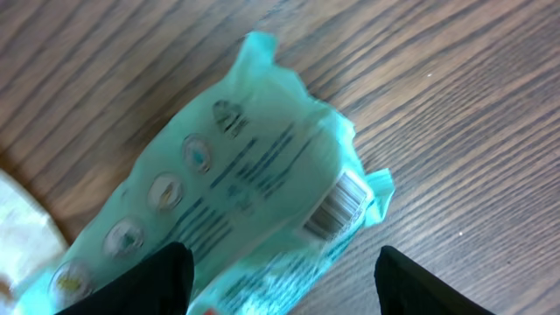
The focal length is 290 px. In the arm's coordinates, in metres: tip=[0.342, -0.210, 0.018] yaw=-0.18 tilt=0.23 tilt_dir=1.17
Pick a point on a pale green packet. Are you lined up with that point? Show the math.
Pale green packet: pixel (248, 186)
Spot straight below the gripper: (278, 258)
Gap right in the image ≈ -0.010 m
Gap up in the image ≈ 0.024 m
Image right, in the arm's axes = (cos(yaw), sin(yaw)) = (cos(-0.18), sin(-0.18)) = (0.984, -0.179)
Image up, in the arm's axes = (-sin(yaw), cos(yaw)) = (0.179, 0.984)
Move = gap right × image right + gap up × image up = -0.010 × (0.984, -0.179) + 0.024 × (0.179, 0.984) = (-0.006, 0.025) m
New position = tip + move = (0.342, -0.210) + (-0.006, 0.025) = (0.336, -0.185) m
Length of the move = √((-0.006)² + 0.025²) = 0.026 m
Lined up (within 0.02 m)? 0.026 ≥ 0.02, so no
